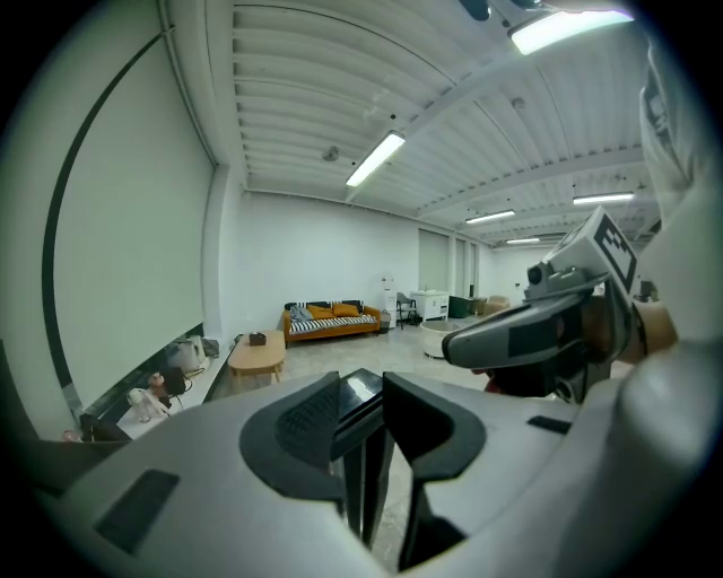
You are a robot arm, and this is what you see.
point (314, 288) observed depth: 341 cm.
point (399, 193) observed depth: 341 cm.
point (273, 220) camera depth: 294 cm.
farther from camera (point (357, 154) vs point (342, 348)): Point (342, 348).
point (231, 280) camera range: 227 cm.
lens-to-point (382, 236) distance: 412 cm.
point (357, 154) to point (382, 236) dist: 218 cm.
